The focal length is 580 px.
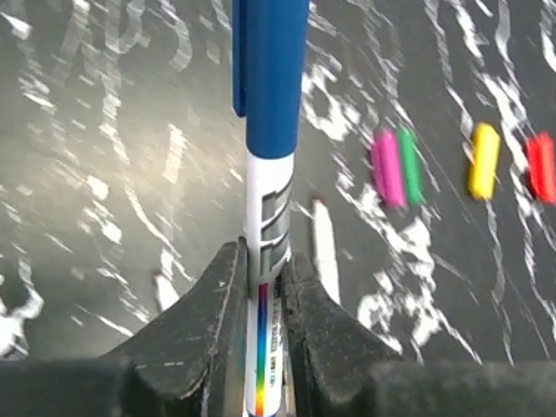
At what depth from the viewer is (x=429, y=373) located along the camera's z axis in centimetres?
3.4

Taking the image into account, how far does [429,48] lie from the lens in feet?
1.165

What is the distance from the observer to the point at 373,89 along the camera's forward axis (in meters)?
0.337

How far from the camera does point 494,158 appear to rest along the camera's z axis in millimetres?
369

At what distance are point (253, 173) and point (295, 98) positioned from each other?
0.020 metres

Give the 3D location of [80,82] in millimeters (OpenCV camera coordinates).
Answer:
(-94, -60, 272)

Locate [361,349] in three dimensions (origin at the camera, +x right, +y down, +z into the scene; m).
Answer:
(0.012, 0.020, 0.083)

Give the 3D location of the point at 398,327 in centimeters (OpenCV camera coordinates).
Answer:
(6.8, 6.7, 33.3)

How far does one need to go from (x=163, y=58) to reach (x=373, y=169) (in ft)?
0.431

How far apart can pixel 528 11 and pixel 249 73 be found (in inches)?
13.70

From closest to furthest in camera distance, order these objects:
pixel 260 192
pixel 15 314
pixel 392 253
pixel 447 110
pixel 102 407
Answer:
pixel 102 407 < pixel 260 192 < pixel 15 314 < pixel 392 253 < pixel 447 110

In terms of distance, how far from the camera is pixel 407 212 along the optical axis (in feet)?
1.116

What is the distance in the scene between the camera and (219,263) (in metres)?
0.129

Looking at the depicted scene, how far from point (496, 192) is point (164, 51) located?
0.221 m

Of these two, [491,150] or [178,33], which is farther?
[491,150]

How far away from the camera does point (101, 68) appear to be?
276 mm

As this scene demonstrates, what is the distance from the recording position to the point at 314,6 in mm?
324

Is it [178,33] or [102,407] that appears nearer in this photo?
[102,407]

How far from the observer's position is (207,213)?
29.3 cm

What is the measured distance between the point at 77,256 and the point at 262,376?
5.47 inches

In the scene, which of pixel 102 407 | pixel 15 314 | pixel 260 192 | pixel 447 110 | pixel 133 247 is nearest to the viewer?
pixel 102 407

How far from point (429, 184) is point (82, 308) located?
8.14 inches

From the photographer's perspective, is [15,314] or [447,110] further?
[447,110]
